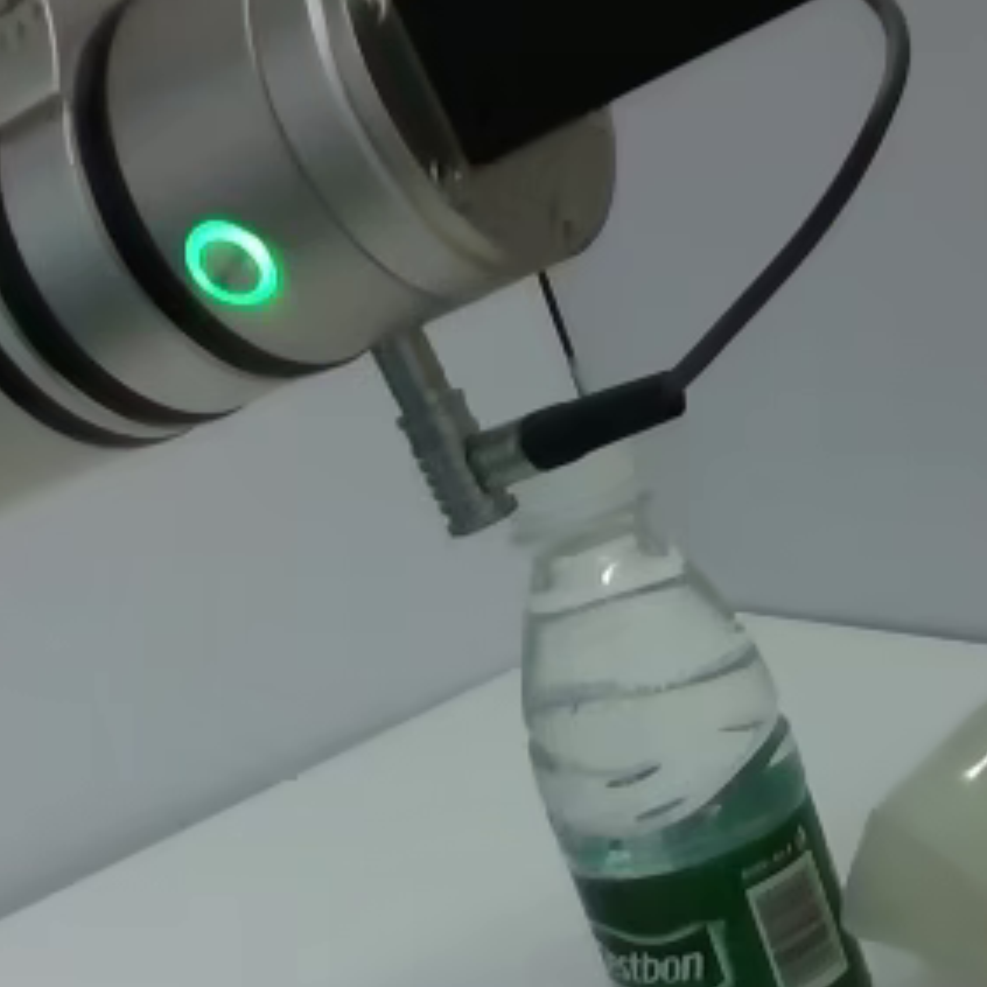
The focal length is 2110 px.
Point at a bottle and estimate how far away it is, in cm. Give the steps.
Location: (666, 757)
Opposite edges: (567, 856), (804, 770)
Size in pixels = sqrt((804 - 567)^2 + (856 - 770)^2) = 252 px
Physical size: about 5.7 cm
Distance = focal length * physical size / size in pixels = 2110 * 5.7 / 252 = 47.7 cm
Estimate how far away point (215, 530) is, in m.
0.915
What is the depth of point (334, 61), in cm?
30.3
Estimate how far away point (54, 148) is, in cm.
32.8
